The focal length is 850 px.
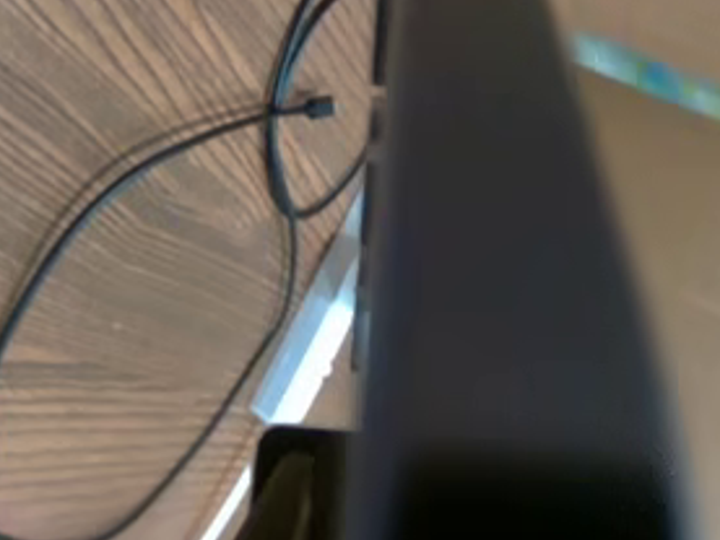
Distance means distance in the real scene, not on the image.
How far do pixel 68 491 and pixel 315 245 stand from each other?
8.99 inches

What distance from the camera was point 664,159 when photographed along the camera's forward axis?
3.251 ft

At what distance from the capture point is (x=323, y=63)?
0.474 m

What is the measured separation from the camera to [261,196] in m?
0.487

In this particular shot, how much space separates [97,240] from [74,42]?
9.9 cm

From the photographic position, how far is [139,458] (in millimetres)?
510

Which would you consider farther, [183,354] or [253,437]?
[253,437]

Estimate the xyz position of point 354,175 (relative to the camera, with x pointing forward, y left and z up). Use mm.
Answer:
(595, 4, 68)

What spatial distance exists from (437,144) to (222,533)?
2.252 feet

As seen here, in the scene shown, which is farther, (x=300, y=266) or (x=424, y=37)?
(x=300, y=266)

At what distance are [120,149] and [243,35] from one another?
0.277ft

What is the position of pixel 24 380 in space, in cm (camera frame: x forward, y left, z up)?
(37.5, 14.8, -4.8)

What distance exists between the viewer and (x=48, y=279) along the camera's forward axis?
355mm

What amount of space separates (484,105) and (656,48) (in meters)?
0.945

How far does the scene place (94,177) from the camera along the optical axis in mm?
349

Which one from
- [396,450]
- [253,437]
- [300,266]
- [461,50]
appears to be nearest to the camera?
[396,450]

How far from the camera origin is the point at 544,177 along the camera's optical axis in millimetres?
60

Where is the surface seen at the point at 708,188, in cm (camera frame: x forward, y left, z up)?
(96.9, -40.0, 9.5)

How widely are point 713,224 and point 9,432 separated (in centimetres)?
81.1

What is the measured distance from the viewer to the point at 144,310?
1.424 feet

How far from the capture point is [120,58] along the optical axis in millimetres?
327

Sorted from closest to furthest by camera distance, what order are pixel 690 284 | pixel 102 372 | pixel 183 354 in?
pixel 102 372 → pixel 183 354 → pixel 690 284

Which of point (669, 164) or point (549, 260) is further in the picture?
point (669, 164)
